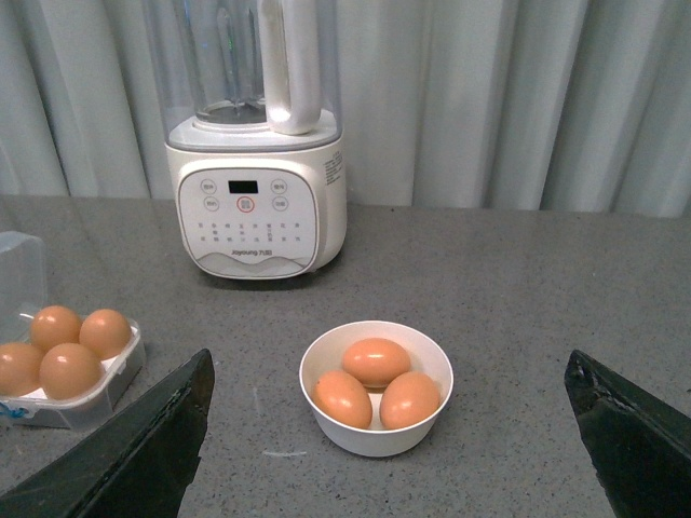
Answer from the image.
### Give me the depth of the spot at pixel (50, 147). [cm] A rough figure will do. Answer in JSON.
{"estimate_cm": 73}

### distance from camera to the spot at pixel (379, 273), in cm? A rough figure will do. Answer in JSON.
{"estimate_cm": 55}

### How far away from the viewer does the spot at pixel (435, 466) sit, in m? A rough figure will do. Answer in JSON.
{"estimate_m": 0.31}

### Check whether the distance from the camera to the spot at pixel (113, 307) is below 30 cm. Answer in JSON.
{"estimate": false}

